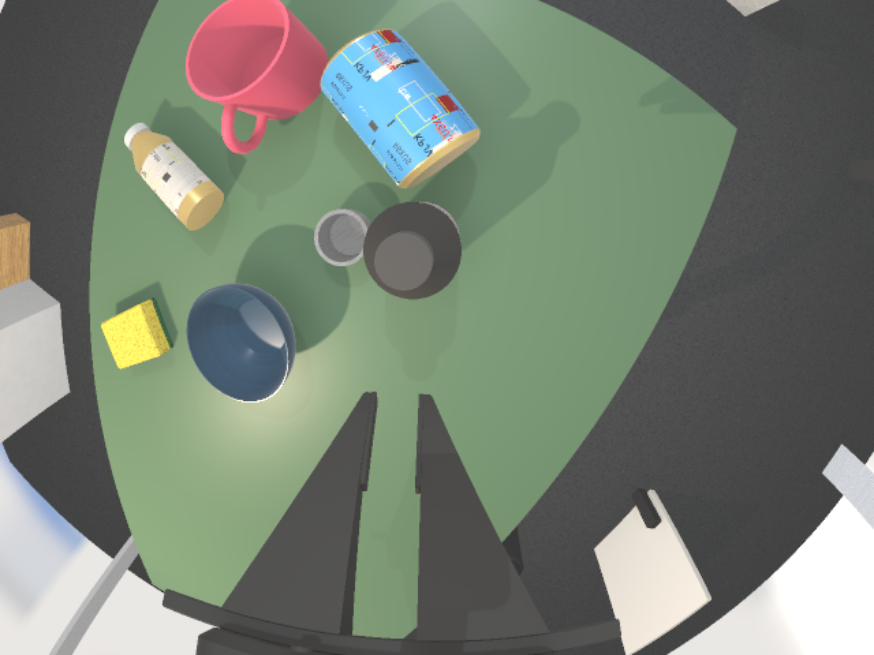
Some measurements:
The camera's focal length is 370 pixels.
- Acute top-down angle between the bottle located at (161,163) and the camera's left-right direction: 44 deg
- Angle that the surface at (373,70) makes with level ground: 2 deg
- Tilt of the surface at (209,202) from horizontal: 89 deg
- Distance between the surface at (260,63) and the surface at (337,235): 0.19 m
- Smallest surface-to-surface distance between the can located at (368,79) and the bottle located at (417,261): 0.01 m
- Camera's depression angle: 70 deg
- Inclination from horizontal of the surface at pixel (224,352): 57 deg
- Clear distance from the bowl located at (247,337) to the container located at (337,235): 0.06 m
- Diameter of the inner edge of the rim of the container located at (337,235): 0.04 m
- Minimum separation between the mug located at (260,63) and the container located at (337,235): 0.09 m
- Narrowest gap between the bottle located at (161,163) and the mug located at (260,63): 0.05 m
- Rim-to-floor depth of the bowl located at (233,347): 0.05 m
